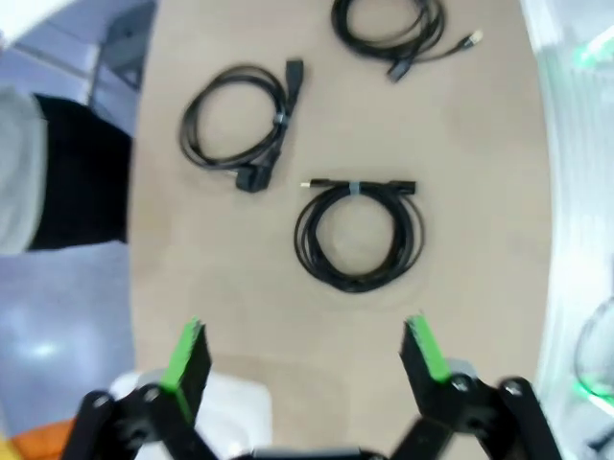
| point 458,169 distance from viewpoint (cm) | 40 |
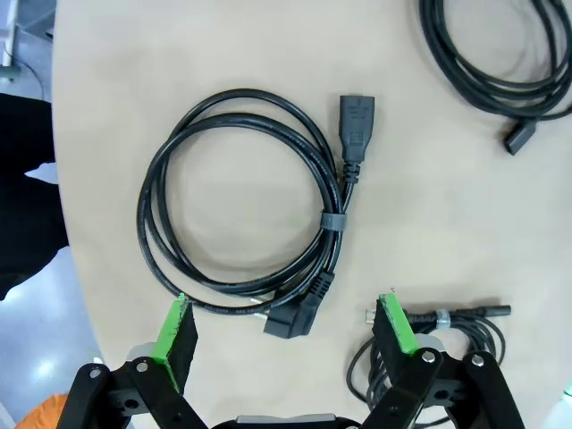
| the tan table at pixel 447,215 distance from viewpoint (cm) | 23 |
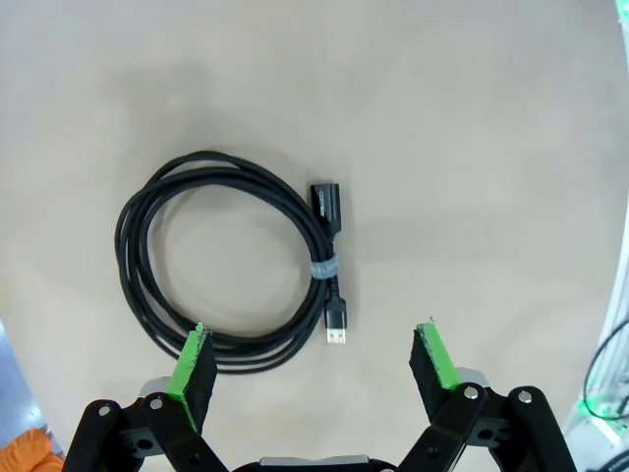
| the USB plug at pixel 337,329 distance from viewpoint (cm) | 24 |
